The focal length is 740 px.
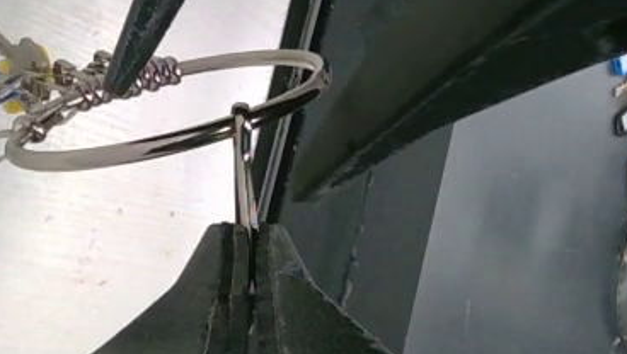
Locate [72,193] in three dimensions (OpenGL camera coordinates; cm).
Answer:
(-11.2, -0.7, -33.7)

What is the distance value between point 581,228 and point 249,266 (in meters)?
0.576

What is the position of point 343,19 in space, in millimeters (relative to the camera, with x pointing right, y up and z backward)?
(17, 96, -448)

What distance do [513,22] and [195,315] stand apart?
0.067m

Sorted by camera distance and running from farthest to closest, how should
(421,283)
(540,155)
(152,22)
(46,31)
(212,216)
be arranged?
(540,155), (421,283), (212,216), (46,31), (152,22)

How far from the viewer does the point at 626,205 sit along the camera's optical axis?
0.690 meters

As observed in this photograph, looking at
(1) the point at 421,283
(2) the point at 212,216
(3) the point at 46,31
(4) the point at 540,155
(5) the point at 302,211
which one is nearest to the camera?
(3) the point at 46,31

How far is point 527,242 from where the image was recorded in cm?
59.0

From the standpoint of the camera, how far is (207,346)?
0.084m

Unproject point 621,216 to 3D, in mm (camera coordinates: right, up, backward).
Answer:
(275, -35, -684)

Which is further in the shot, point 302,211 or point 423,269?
point 423,269

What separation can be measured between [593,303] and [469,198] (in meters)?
0.204

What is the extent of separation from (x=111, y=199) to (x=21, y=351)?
7.9 centimetres

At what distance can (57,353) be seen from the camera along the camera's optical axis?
337 millimetres

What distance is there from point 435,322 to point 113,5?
0.308 metres

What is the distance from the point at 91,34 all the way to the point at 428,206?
0.856 ft

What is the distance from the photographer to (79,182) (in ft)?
1.111

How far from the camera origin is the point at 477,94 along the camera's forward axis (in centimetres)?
13.3

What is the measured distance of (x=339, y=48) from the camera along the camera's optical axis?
0.448m

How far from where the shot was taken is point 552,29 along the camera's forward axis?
0.386ft

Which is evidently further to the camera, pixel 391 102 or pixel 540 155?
pixel 540 155

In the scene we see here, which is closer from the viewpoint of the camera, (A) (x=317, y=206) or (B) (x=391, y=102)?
(B) (x=391, y=102)

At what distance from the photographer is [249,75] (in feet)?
1.315
